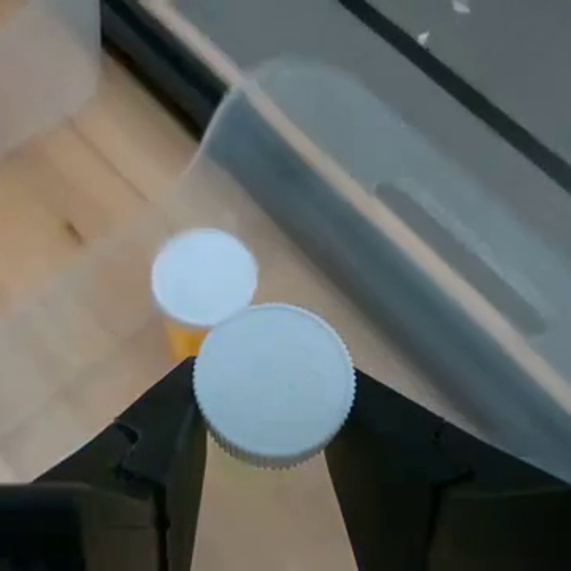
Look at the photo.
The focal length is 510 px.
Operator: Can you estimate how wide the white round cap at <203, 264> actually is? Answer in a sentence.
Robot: The estimated width of the white round cap at <203, 264> is 2.5 cm.
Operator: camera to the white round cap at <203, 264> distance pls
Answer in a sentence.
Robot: The distance from the camera to the white round cap at <203, 264> comes out to 12.5 cm.
